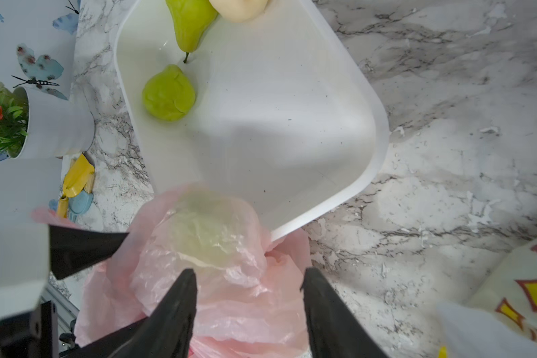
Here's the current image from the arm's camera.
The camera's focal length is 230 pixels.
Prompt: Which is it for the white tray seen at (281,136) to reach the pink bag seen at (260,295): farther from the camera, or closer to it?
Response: Closer.

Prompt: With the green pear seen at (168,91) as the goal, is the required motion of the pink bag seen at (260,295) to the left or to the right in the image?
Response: Left.

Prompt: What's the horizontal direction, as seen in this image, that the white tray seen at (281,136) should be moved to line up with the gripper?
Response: Left.

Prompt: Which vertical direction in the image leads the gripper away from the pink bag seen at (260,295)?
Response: Up.

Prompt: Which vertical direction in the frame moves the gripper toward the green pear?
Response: Up.

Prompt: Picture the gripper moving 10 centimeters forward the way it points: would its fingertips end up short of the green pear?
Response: Yes.

